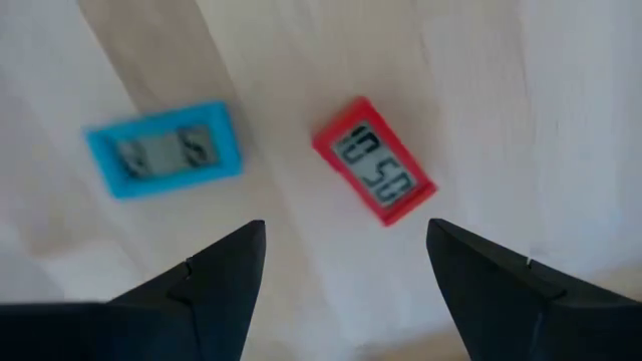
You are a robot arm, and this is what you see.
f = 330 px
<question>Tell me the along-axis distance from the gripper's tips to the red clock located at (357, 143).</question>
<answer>about 6.4 cm</answer>
